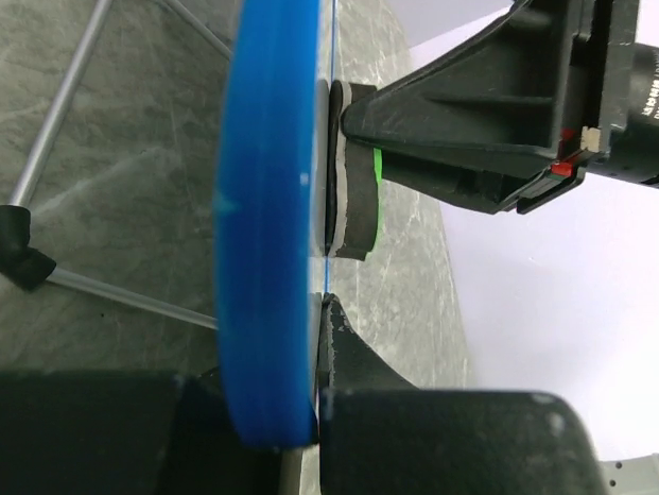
How far away does the spot at pixel [527, 207] sit from the point where this was shot, in cm? Roughly is fine. Answer in JSON. Answer: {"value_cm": 20}
depth from camera for the spot at pixel [496, 386]
Answer in cm. Roughly is fine. Answer in JSON. Answer: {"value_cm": 3}
Can you tell how far the spot at pixel [151, 181] is from the camera, in cm? Roughly is fine. Answer in JSON. Answer: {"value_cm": 18}
What is the distance between the camera and the spot at pixel [201, 117], in cm? Roughly is fine. Answer in JSON. Answer: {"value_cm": 22}
Give me the depth of the spot at pixel [198, 187]. Answer in cm. Roughly is fine. Answer in JSON. Answer: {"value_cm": 20}
distance from camera to the spot at pixel [131, 265], in cm? Roughly is fine. Answer in JSON. Answer: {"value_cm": 16}
